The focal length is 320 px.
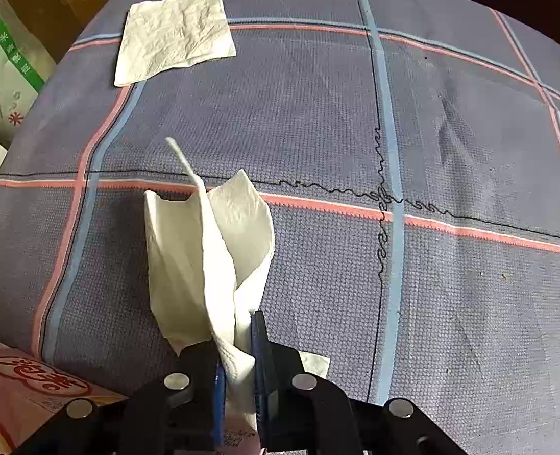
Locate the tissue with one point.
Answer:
[212, 250]

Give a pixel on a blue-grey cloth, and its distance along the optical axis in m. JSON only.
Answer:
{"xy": [293, 108], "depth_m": 0.174}

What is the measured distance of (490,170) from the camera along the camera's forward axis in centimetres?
15.9

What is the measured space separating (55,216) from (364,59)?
0.740 feet

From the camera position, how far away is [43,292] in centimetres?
13.8

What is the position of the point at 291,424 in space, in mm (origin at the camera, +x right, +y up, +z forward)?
(4, -47, 66)

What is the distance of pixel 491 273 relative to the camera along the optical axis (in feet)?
0.45

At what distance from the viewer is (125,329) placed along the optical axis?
0.430ft

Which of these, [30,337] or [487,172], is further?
[487,172]

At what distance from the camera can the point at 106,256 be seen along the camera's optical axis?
145 millimetres

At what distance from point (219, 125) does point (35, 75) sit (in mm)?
781

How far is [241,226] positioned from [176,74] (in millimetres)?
137

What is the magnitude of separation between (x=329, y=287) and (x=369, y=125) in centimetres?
9.5

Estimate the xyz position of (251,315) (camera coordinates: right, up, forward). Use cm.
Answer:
(-1.0, -3.2, 11.1)

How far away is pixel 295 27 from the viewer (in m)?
0.21

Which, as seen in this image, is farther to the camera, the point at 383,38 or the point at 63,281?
the point at 383,38

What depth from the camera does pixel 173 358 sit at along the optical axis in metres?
0.13

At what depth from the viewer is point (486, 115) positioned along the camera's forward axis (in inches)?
6.86
